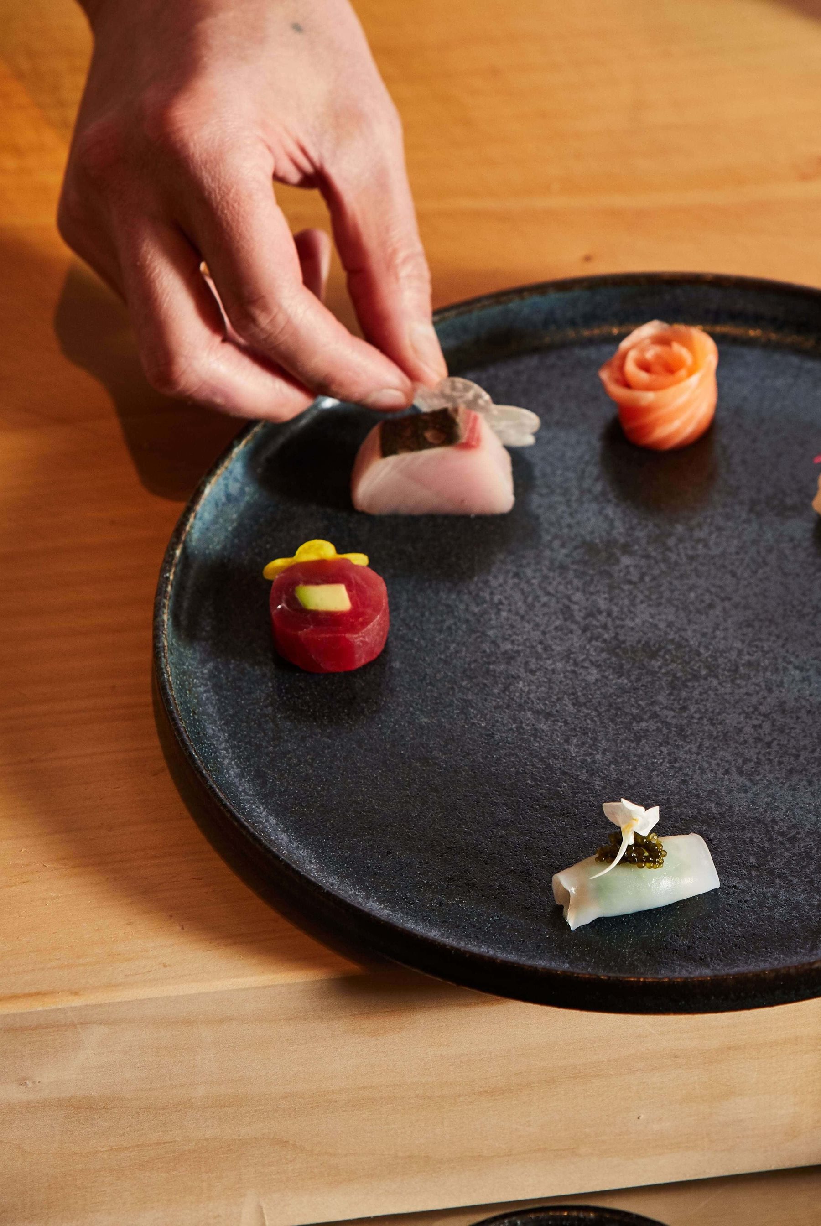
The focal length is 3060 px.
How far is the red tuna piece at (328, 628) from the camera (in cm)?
82.8
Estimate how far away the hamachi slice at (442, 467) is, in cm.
87.3
